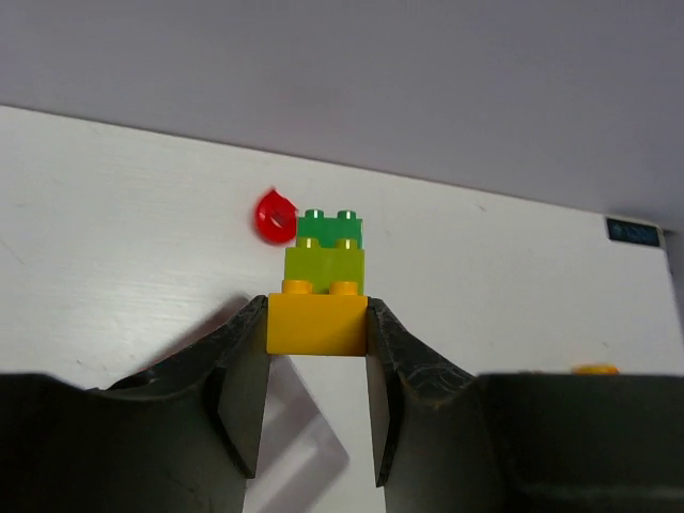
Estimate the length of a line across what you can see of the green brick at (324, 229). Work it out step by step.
Actual size ≈ 2.5 cm
Edges: (297, 229), (361, 229)
Size in the image = 361 - 297 = 64 px
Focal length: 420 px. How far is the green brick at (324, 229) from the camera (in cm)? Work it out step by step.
Depth = focal length × actual size / size in the image = 420 × 2.5 / 64 = 16.4 cm
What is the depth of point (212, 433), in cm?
7.5
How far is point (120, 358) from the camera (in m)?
0.324
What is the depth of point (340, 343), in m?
0.134
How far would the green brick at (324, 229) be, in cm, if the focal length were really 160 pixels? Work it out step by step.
Depth = focal length × actual size / size in the image = 160 × 2.5 / 64 = 6.2 cm
